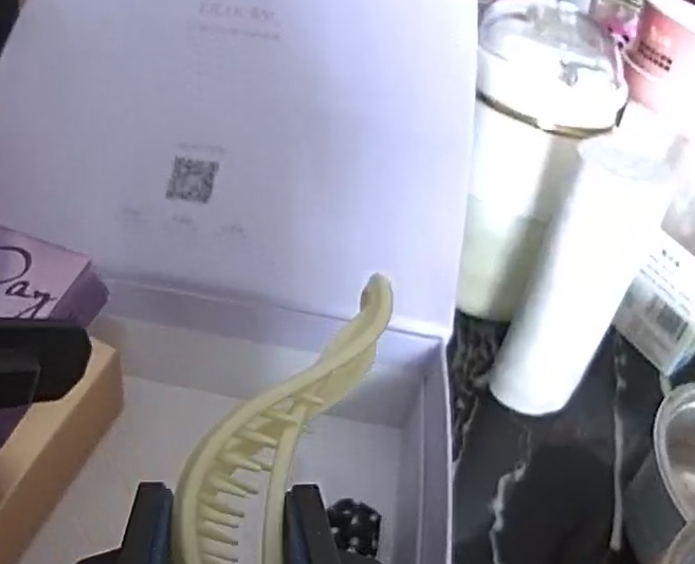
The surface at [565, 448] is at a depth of 29.9 cm.
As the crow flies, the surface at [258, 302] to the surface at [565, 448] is 16.6 cm.
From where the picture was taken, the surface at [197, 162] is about 26.1 cm away.
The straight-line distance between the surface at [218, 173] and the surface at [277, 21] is 8.3 cm.
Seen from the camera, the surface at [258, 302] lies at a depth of 24.9 cm.
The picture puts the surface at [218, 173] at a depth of 26.0 cm.
